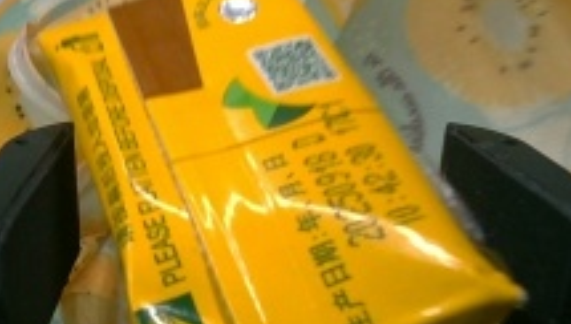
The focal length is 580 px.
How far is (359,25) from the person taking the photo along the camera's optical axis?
0.145 m

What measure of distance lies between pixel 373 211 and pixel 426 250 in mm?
14

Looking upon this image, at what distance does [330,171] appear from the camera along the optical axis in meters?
0.076

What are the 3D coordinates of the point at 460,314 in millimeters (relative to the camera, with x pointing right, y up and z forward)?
(16, -14, 57)

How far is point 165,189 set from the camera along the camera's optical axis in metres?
0.066

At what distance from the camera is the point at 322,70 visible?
3.42 inches

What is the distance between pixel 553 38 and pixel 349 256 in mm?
120

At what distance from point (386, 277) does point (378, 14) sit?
0.100 m

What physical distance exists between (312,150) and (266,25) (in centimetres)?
1.8

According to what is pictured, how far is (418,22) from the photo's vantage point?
0.153 m

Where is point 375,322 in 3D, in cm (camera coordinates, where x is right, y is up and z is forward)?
(0.9, -1.7, 6.6)

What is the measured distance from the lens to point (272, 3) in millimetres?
80

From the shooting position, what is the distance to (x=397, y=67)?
0.149 metres

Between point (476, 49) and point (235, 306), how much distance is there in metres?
0.120

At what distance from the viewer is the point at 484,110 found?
154 millimetres

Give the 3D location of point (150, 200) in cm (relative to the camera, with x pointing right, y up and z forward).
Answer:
(-1.6, -0.4, 6.5)

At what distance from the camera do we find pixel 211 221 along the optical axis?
2.42 inches
